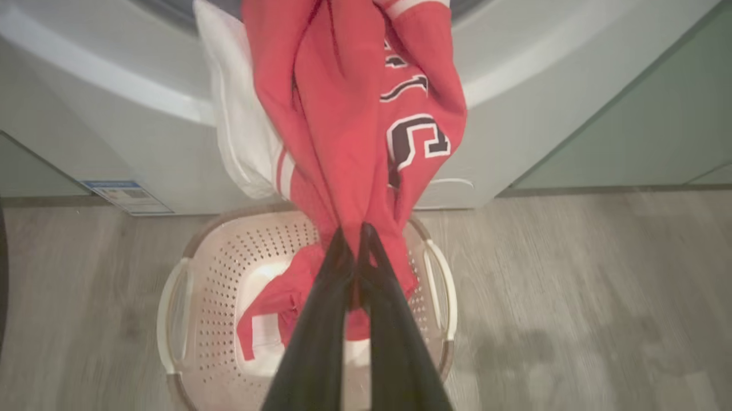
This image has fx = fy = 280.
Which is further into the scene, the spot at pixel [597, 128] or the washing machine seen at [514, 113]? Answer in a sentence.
Ranking the spot at pixel [597, 128] and the washing machine seen at [514, 113] by depth, the farther comes out as the spot at pixel [597, 128].

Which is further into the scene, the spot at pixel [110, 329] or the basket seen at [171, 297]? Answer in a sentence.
Ranking the spot at pixel [110, 329] and the basket seen at [171, 297] by depth, the farther comes out as the spot at pixel [110, 329].

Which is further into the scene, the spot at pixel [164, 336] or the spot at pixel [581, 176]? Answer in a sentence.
Ranking the spot at pixel [164, 336] and the spot at pixel [581, 176] by depth, the farther comes out as the spot at pixel [581, 176].

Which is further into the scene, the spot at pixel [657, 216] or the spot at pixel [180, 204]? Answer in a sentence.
Ranking the spot at pixel [657, 216] and the spot at pixel [180, 204] by depth, the farther comes out as the spot at pixel [657, 216].

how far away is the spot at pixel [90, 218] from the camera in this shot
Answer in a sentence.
The distance between the lens and the spot at pixel [90, 218] is 19 in.

